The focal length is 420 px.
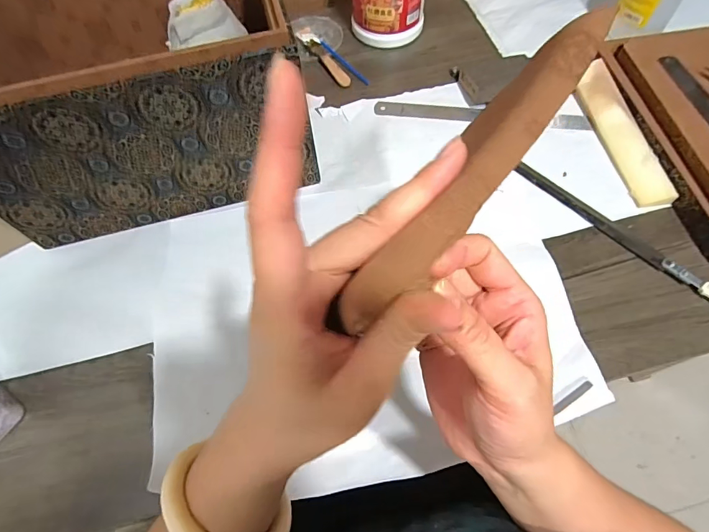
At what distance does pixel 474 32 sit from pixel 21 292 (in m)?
0.729

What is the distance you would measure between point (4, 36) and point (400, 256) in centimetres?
61.9

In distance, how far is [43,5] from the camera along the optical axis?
50.9 cm

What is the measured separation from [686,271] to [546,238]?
148mm

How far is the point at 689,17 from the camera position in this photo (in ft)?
2.346

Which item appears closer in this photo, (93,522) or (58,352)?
(93,522)

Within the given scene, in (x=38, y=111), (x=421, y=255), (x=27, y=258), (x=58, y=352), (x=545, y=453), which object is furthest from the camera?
(x=27, y=258)

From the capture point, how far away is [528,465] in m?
0.210

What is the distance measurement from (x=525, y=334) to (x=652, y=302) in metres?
0.339

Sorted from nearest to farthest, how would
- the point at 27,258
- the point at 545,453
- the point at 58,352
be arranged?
the point at 545,453, the point at 58,352, the point at 27,258

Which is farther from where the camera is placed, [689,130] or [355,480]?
[689,130]

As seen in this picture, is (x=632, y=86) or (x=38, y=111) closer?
(x=38, y=111)

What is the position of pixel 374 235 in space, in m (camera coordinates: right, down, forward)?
(0.008, -0.012, 0.166)

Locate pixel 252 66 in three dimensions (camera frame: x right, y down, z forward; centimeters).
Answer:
(-9.4, -18.5, 38.4)

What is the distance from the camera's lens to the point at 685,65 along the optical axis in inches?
21.76

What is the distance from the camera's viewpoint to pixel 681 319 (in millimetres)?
439

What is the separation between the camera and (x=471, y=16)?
68.9cm

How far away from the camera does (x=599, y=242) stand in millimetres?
484

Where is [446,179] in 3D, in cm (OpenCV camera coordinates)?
(3.8, -3.5, 16.9)

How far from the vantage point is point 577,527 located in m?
0.239

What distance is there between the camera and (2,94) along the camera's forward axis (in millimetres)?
350

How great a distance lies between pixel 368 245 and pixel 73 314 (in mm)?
453

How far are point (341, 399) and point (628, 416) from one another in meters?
1.183
